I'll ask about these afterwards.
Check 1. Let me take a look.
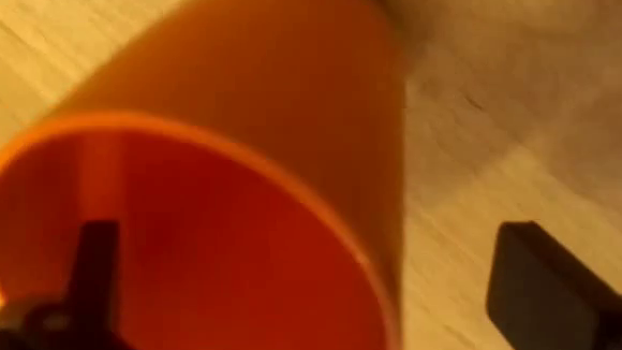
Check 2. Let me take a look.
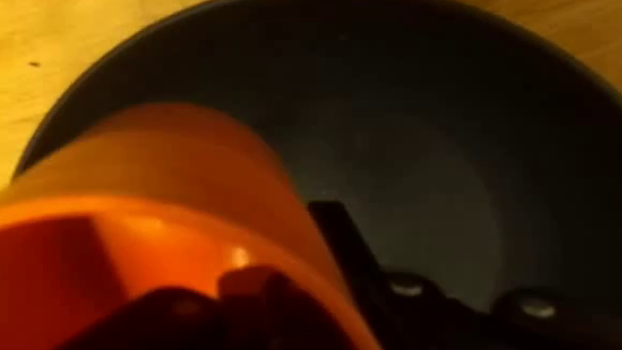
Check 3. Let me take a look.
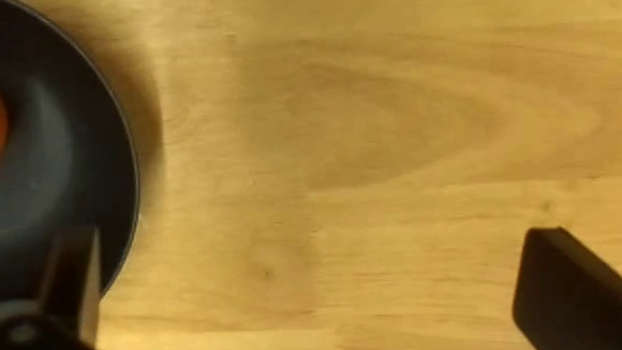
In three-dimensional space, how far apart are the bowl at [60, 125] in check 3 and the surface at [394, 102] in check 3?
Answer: 16.8 cm.
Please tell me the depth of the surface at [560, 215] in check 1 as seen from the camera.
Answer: 21.3 cm.
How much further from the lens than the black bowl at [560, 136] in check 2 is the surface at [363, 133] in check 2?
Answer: 3.2 cm.
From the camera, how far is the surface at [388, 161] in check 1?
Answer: 14.3 cm.
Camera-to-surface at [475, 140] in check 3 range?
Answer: 41.2 cm.
